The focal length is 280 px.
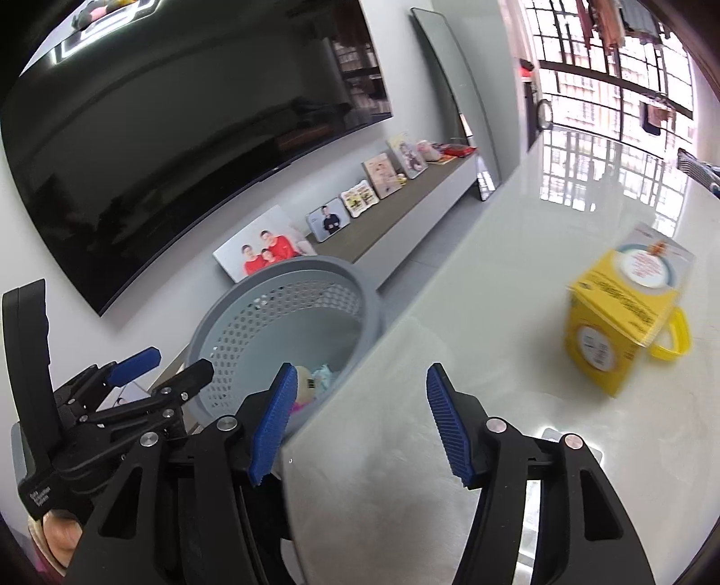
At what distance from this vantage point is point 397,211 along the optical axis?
1106mm

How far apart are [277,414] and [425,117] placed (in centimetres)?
188.8

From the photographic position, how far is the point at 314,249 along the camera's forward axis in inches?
40.98

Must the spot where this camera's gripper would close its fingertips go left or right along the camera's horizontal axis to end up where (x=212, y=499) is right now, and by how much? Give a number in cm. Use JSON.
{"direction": "left", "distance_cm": 3.6}

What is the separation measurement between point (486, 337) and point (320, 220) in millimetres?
938

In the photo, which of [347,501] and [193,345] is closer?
[347,501]

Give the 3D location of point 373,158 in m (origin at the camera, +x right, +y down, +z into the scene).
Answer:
(0.051, -0.682, 1.142)

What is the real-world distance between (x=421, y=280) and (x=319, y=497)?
1.23m

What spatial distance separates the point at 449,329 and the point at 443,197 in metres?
1.27

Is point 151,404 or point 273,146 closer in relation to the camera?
point 151,404

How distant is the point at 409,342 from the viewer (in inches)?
8.86

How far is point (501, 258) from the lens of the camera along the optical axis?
0.26 meters

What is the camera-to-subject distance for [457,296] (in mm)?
244

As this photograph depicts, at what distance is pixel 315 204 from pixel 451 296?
97.4 centimetres

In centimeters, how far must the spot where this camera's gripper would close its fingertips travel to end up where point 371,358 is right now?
9.5

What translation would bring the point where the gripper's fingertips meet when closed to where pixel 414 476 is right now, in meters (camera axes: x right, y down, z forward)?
(0.032, 0.072, 0.022)

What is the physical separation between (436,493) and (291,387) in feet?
0.38

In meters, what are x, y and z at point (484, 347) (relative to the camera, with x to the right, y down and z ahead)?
(0.096, 0.032, 0.202)

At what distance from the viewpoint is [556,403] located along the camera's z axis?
0.15m

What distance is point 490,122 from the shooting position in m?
1.59

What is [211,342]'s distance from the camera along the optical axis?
359mm

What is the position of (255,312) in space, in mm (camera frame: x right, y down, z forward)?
(-170, 10, 419)

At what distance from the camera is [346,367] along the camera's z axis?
0.791 feet

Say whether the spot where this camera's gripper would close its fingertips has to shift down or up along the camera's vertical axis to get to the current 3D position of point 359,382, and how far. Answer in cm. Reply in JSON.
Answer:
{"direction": "down", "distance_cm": 2.3}

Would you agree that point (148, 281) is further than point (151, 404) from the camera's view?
Yes

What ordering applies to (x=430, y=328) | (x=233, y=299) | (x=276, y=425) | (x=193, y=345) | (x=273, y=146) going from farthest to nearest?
1. (x=273, y=146)
2. (x=233, y=299)
3. (x=193, y=345)
4. (x=430, y=328)
5. (x=276, y=425)

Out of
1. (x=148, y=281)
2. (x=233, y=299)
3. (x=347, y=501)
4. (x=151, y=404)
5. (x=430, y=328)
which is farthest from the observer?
(x=148, y=281)
